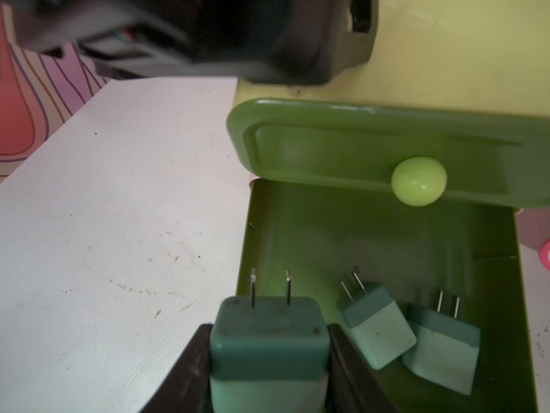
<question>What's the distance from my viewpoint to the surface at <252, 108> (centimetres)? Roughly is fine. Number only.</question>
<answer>11</answer>
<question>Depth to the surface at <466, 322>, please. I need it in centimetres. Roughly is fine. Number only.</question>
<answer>18</answer>
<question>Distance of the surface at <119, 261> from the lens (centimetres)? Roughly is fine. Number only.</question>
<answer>30</answer>
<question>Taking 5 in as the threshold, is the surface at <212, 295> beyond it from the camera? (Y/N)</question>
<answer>Y</answer>
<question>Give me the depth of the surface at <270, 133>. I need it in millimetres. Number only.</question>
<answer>118</answer>
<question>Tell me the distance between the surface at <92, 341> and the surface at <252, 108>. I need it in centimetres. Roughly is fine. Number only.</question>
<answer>32</answer>
